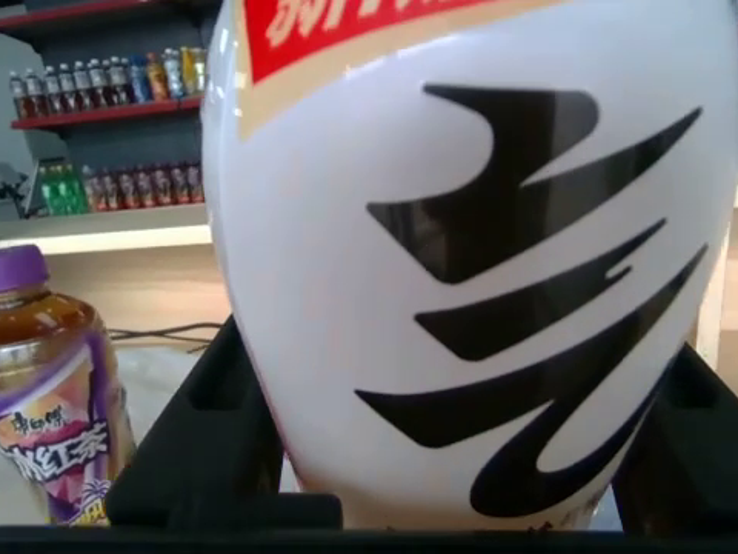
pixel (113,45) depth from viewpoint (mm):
1856
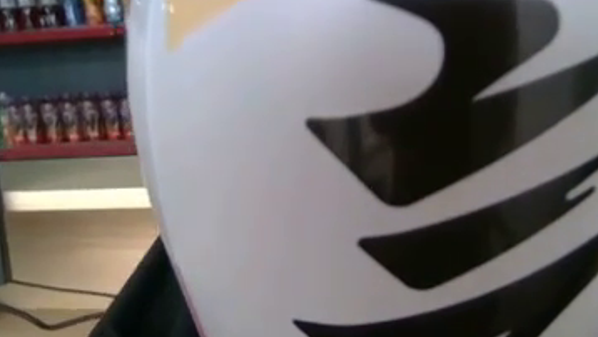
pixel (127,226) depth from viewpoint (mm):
594
